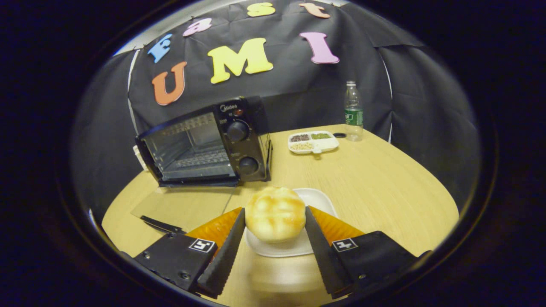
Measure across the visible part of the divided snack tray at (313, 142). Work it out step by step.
True size ≈ 17.3 cm
Opposite edges: (287, 144), (338, 141)
Size in the image = √((338 − 287)² + (144 − 141)²) = 51 px
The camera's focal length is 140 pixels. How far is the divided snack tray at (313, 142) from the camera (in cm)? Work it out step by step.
Depth = focal length × true size / size in the image = 140 × 17.3 / 51 = 47.5 cm
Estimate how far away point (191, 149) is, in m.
0.448
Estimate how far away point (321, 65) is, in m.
0.548
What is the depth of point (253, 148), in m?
0.263
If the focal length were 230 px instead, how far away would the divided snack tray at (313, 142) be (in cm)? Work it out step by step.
Depth = focal length × true size / size in the image = 230 × 17.3 / 51 = 78.0 cm
